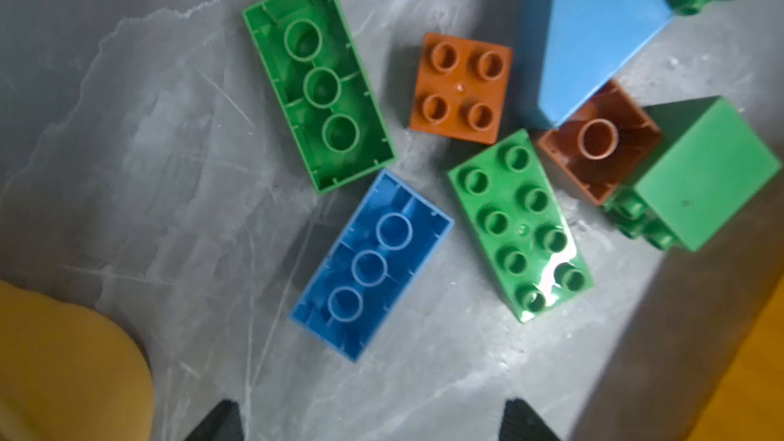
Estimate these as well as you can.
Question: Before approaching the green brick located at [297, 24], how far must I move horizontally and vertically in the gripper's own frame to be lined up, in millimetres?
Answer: Left: 25 millimetres / up: 82 millimetres.

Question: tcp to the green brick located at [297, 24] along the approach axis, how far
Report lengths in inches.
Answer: 3.2 inches.

